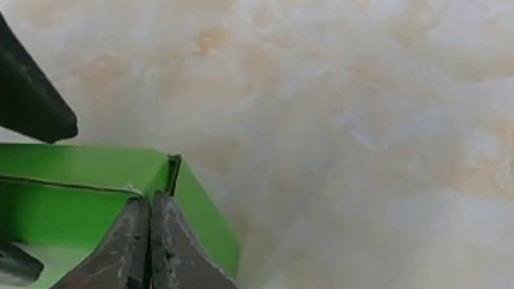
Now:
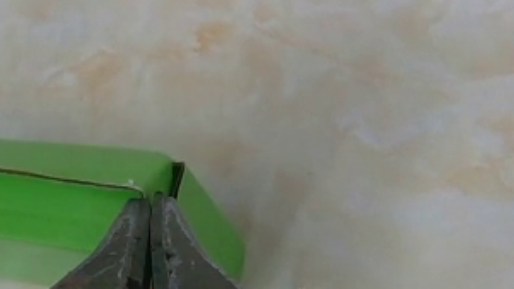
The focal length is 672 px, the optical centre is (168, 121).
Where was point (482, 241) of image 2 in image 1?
[476, 242]
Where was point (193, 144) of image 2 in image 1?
[192, 143]
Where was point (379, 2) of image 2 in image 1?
[377, 8]
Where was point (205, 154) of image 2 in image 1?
[203, 153]
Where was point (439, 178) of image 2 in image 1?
[434, 179]
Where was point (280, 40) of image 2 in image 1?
[279, 44]
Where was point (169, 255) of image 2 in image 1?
on the gripper
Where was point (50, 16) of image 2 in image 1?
[55, 21]
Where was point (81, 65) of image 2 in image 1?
[83, 69]
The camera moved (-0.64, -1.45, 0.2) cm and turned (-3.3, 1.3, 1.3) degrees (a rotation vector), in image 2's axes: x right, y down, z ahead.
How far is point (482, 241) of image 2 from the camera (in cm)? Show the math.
In image 1: (476, 242)
Lens distortion: small
Without the rotation = (476, 242) rotated by (3.3, -1.3, -1.3) degrees = (457, 195)
Parallax in y = 195 - 241 = -46 px
Pixels from centre = 195 - 121 = 74 px
Depth = (focal length × move down - pixels from centre × move ahead) / parallax = (672 × (-1.45) - 74 × 0.2) / (-46) = (-974.4 - 14.8) / (-46) = -989.2 / (-46) = 21.5 cm
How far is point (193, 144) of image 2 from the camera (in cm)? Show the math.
In image 1: (192, 143)
Lens distortion: small
Without the rotation = (192, 143) rotated by (3.3, -1.3, -1.3) degrees = (177, 104)
Parallax in y = 104 - 144 = -40 px
Pixels from centre = 104 - 121 = -17 px
Depth = (focal length × move down - pixels from centre × move ahead) / parallax = (672 × (-1.45) - (-17) × 0.2) / (-40) = (-974.4 - (-3.4)) / (-40) = -971 / (-40) = 24.3 cm
